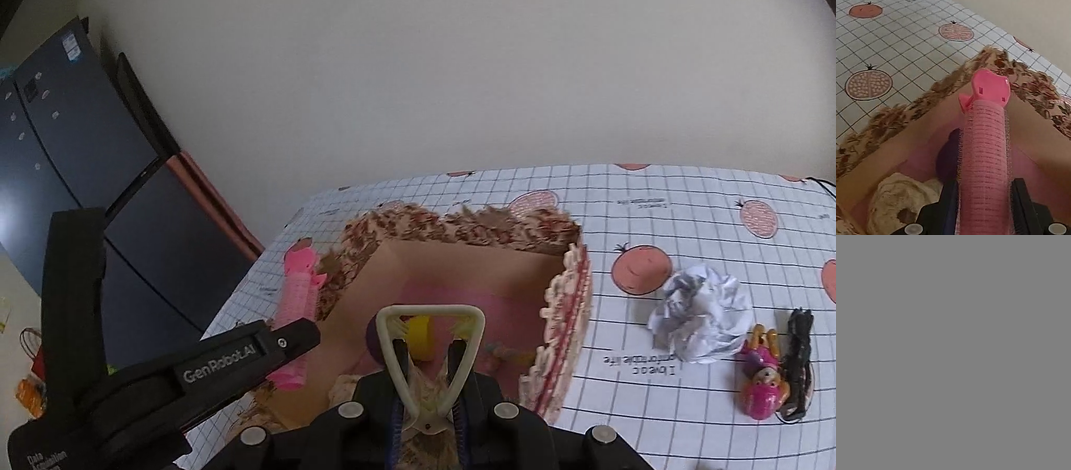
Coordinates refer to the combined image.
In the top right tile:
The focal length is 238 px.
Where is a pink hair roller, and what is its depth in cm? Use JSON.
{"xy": [984, 168], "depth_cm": 11.6}
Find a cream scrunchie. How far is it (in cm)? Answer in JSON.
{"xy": [894, 203], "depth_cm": 22.2}
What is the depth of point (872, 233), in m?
0.199
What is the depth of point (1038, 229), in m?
0.079
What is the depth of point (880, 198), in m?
0.223
